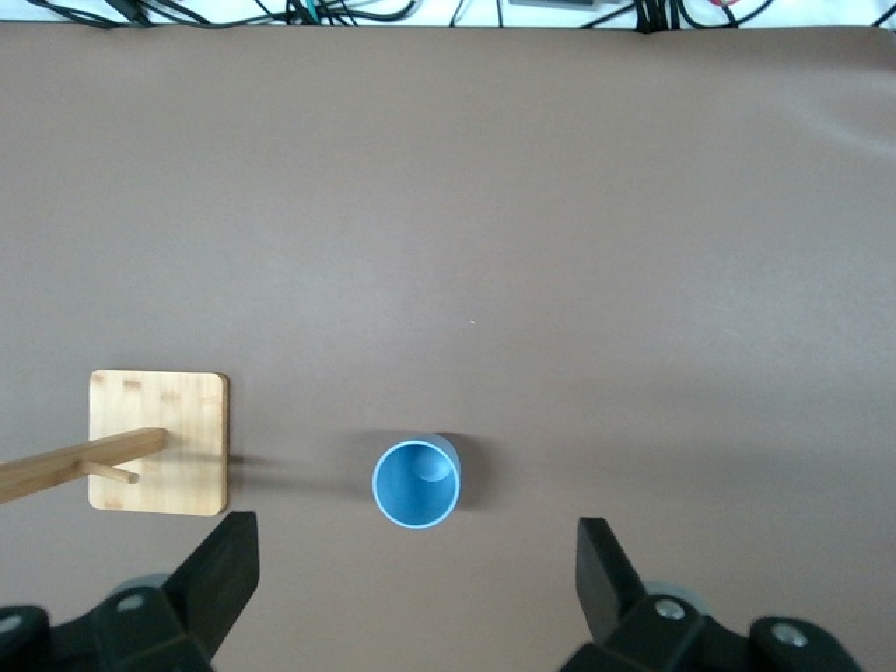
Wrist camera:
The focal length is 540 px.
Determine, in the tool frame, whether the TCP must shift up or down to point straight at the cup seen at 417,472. Down
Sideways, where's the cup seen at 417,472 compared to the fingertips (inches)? Left: 1.1 in
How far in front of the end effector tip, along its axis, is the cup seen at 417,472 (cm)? About 40.7 cm
